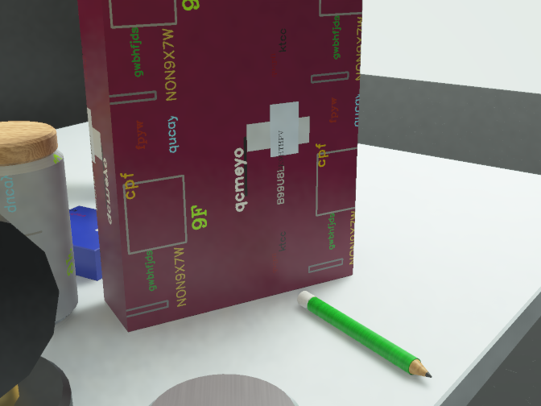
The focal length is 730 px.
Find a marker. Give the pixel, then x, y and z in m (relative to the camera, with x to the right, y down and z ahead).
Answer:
[363, 335], at (0.064, 0.091, 0.501)

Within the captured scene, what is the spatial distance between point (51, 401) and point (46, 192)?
0.16 m

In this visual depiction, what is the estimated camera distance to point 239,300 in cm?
56.4

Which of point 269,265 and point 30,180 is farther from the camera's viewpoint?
point 269,265

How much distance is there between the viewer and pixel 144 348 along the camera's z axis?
504 millimetres

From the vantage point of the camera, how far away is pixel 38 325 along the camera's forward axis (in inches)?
13.62

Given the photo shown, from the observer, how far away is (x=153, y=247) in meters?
0.51

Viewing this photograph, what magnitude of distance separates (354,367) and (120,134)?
217 mm

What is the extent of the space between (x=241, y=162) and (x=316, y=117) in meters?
0.07

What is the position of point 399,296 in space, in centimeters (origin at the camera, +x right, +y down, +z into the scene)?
(10.2, 7.4, 57.6)

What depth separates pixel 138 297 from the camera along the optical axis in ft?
1.71

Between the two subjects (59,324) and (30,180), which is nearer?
(30,180)

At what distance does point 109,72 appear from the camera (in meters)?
0.46

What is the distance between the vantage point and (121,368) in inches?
18.92

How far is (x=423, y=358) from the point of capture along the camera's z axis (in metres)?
0.49

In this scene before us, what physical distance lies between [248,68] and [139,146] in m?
0.09

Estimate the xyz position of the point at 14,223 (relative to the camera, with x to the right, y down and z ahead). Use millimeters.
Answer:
(-172, 14, 491)
